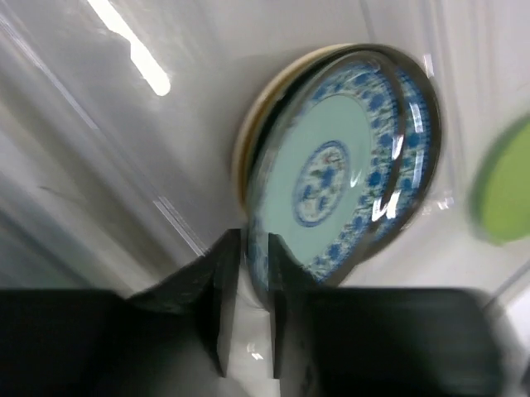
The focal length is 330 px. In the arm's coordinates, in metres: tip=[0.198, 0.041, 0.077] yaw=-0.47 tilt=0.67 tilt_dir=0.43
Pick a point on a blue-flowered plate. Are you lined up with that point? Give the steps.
Blue-flowered plate: pixel (325, 167)
Spot straight below the gripper: (208, 190)
Offset right in the picture ≈ 0.066 m
Offset up in the picture ≈ 0.016 m
Picture right, in the arm's axes = (cos(yaw), sin(yaw)) = (cos(-0.47), sin(-0.47)) = (0.892, -0.453)
Picture up, in the arm's axes = (-sin(yaw), cos(yaw)) = (0.453, 0.892)
Move = offset right × picture right + offset up × picture up = 0.066 × (0.892, -0.453) + 0.016 × (0.453, 0.892) = (0.066, -0.016) m
Goal = tip + move = (0.198, 0.041) + (0.066, -0.016) = (0.264, 0.025) m
Length of the move = √(0.066² + (-0.016)²) = 0.068 m
Lined up (within 0.02 m)? 0.068 ≥ 0.02, so no
